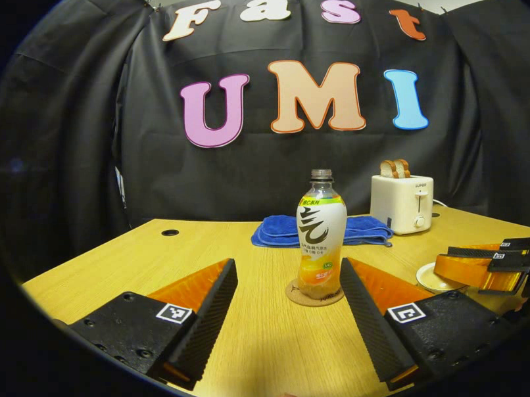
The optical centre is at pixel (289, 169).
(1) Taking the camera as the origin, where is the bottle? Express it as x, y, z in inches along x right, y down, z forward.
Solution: (1.4, 2.1, 9.1)
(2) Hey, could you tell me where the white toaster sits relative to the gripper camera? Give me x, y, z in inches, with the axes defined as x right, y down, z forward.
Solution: (11.5, 2.9, 19.1)
